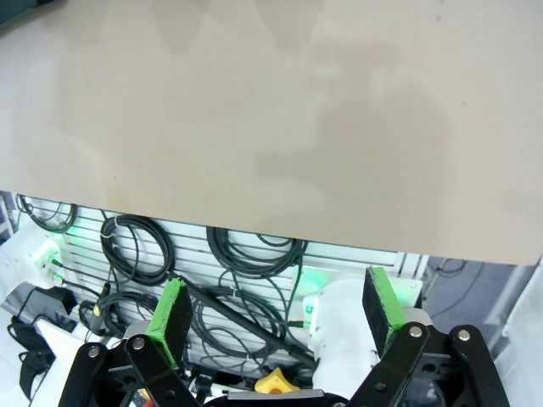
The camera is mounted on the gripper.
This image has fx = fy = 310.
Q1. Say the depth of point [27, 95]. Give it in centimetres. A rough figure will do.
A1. Estimated at 35 cm.

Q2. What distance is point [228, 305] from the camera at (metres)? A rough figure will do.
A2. It's roughly 0.63 m from the lens.

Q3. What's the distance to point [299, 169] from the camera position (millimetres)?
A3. 325 mm, roughly.

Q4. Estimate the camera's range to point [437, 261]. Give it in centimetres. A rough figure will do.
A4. Close to 132 cm.

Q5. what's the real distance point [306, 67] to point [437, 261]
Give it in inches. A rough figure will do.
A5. roughly 53 in

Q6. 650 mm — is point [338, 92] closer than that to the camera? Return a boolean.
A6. True

